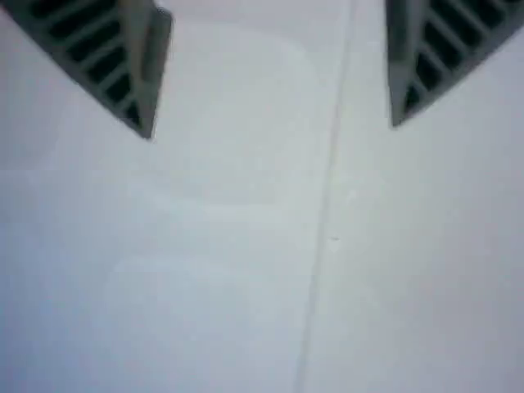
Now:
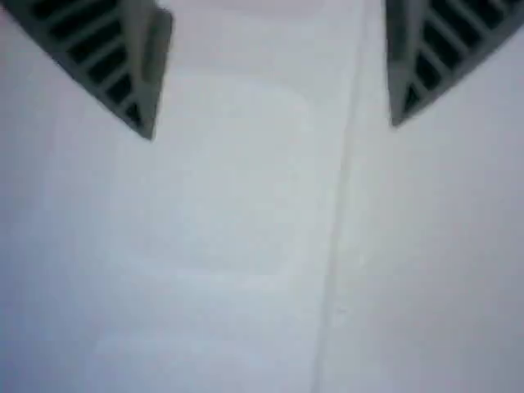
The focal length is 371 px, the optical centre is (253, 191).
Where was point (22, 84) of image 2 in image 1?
[43, 129]
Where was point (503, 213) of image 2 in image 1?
[479, 244]
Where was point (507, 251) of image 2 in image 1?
[485, 280]
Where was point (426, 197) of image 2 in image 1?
[408, 230]
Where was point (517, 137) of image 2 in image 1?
[489, 175]
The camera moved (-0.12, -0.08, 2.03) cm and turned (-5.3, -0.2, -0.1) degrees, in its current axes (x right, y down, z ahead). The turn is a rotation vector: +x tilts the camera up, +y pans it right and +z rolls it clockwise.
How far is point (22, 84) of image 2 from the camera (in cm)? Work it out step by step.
Match in image 1: (43, 129)
Lens distortion: small
Without the rotation = (43, 129) rotated by (5.3, 0.2, 0.1) degrees = (41, 93)
Shift in x = 41 - 22 = 19 px
Pixels from centre = 41 - 253 = -212 px
Depth = (focal length × move right - pixels from centre × move ahead) / shift = (371 × (-0.12) - (-212) × 2.03) / 19 = (-44.52 - (-430.36)) / 19 = 385.84 / 19 = 20.3 cm
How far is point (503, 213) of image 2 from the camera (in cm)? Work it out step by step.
Match in image 1: (479, 244)
Lens distortion: small
Without the rotation = (479, 244) rotated by (5.3, 0.2, 0.1) degrees = (479, 210)
Shift in x = 479 - 503 = -24 px
Pixels from centre = 479 - 253 = 226 px
Depth = (focal length × move right - pixels from centre × move ahead) / shift = (371 × (-0.12) - 226 × 2.03) / (-24) = (-44.52 - 458.78) / (-24) = -503.3 / (-24) = 21.0 cm
